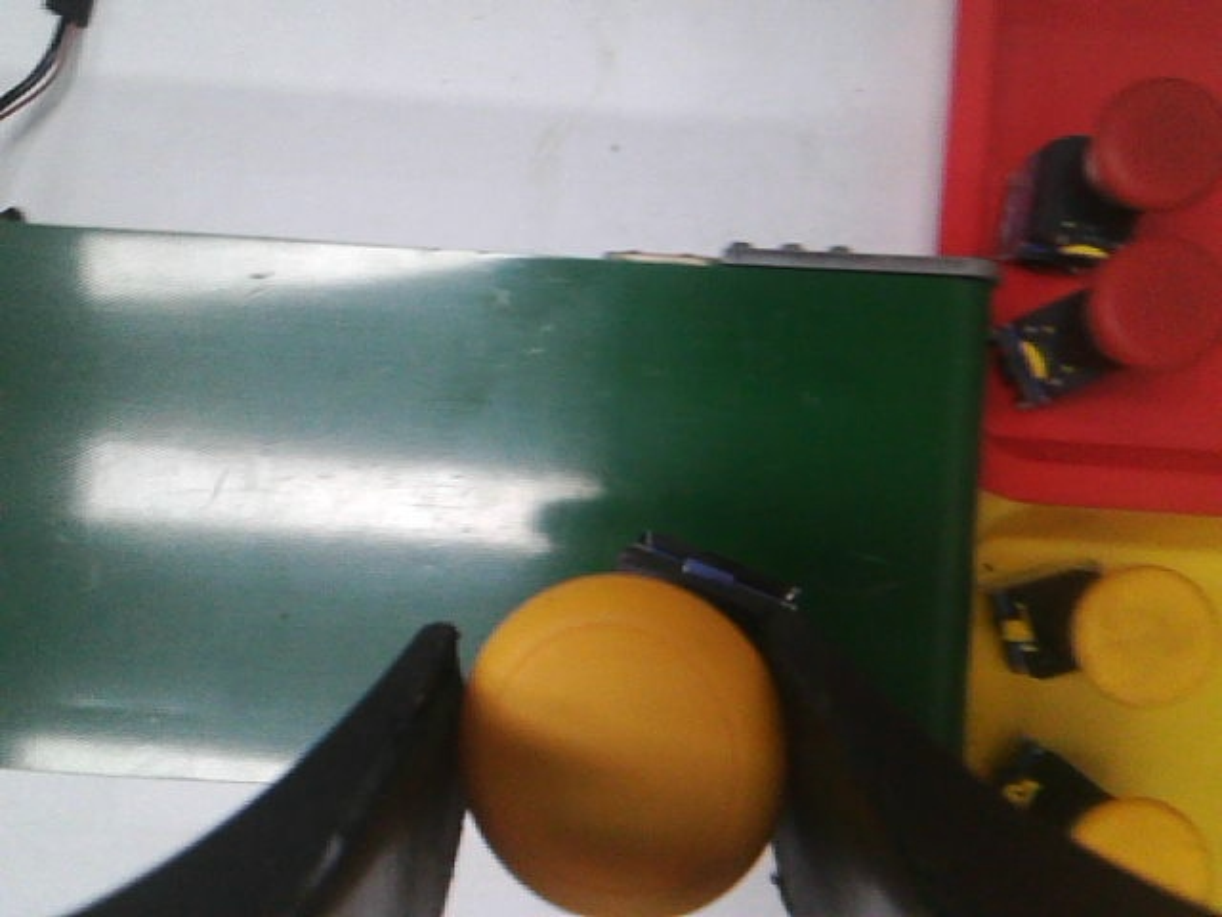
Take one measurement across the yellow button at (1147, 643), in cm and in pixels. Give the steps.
Actual span ≈ 3.6 cm
Edge pixels: (1129, 570), (1162, 704)
Span in the image = sqrt((1162 - 1129)^2 + (704 - 570)^2) = 138 px
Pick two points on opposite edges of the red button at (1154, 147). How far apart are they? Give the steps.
Actual span ≈ 3.6 cm
Edge pixels: (1154, 79), (1154, 209)
Span in the image = 209 - 79 = 130 px
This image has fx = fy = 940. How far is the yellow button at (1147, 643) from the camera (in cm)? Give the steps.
Depth = focal length * actual span / span in the image = 940 * 3.6 / 138 = 24.5 cm
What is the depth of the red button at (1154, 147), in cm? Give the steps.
Depth = focal length * actual span / span in the image = 940 * 3.6 / 130 = 26.0 cm
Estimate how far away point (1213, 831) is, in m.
0.318
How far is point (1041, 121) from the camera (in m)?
0.338
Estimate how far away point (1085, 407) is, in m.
0.329
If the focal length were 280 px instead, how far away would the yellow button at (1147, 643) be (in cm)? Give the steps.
Depth = focal length * actual span / span in the image = 280 * 3.6 / 138 = 7.3 cm
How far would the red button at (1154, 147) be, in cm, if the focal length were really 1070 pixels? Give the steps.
Depth = focal length * actual span / span in the image = 1070 * 3.6 / 130 = 29.6 cm
